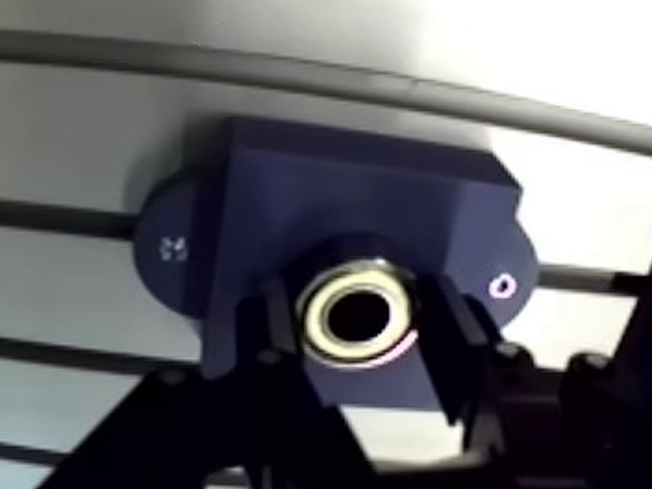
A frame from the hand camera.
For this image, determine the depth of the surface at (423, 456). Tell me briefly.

The surface at (423, 456) sits 25.6 centimeters from the camera.

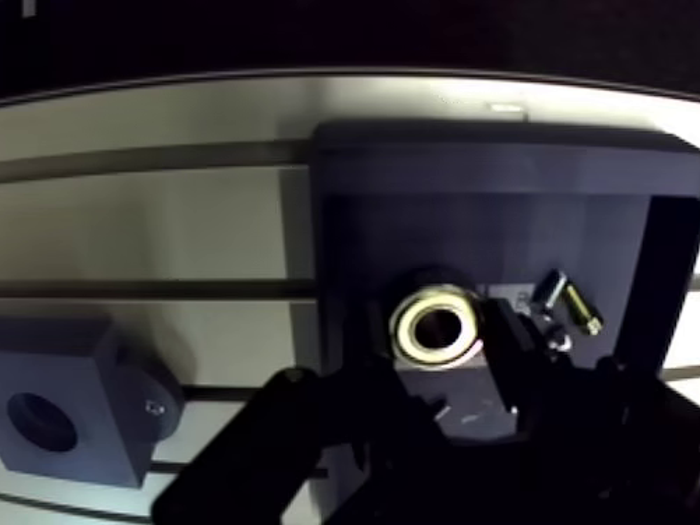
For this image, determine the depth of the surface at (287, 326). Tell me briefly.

The surface at (287, 326) sits 19.7 centimeters from the camera.

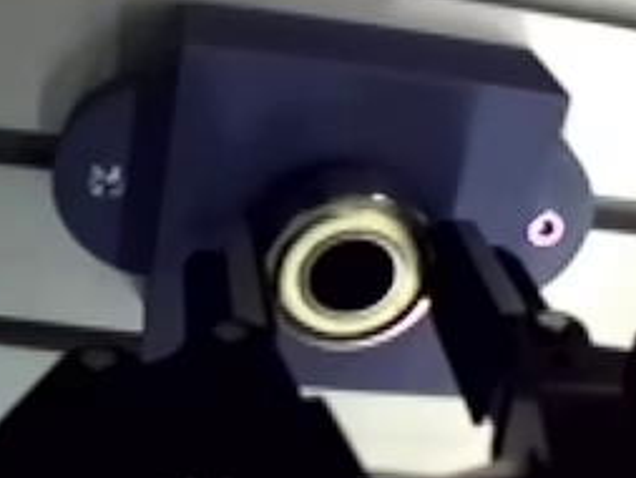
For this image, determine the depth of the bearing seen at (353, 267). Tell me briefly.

The bearing seen at (353, 267) sits 18.3 centimeters from the camera.

